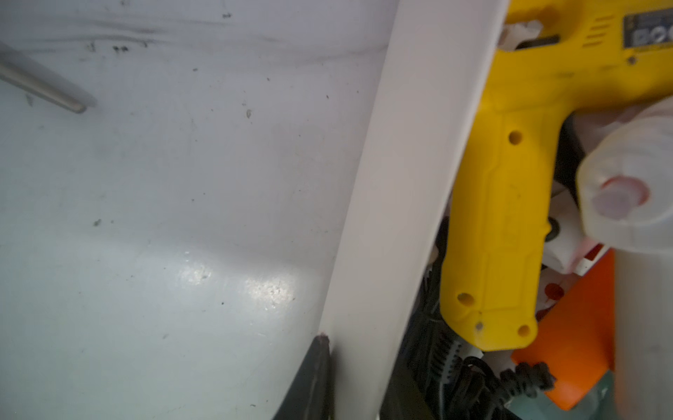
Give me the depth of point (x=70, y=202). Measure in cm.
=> Approx. 9.2 centimeters.
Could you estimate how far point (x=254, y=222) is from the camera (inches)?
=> Approx. 4.5 inches.
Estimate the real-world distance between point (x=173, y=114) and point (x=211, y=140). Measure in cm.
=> Approx. 1.6 centimeters.
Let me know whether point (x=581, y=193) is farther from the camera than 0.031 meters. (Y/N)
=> Y.
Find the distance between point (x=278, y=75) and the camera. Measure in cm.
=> Approx. 10.1 centimeters.
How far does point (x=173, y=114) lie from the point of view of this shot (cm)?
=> Approx. 9.4 centimeters.
